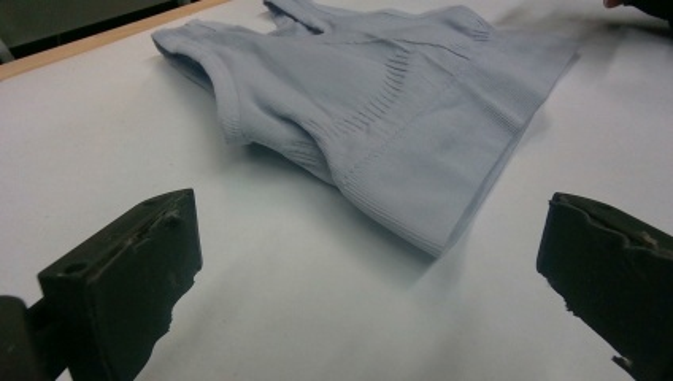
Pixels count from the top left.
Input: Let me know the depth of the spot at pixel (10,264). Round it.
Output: Approximately 7 inches.
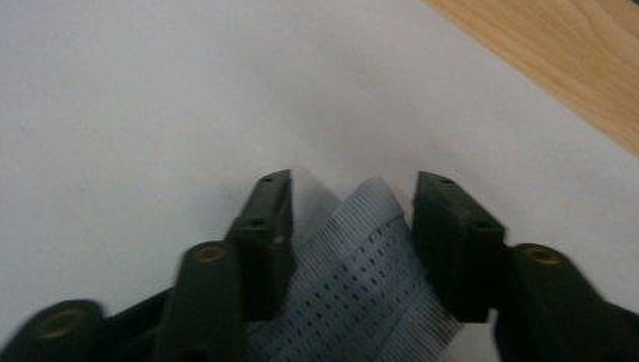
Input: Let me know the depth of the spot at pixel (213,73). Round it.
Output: Approximately 5 inches.
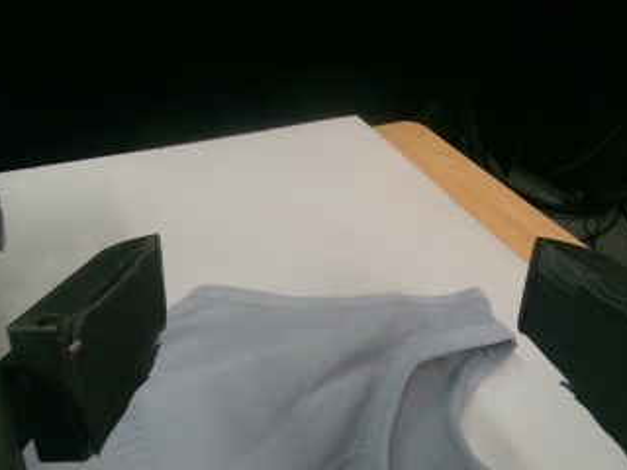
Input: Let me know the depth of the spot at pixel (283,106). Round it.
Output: Approximately 25 inches.
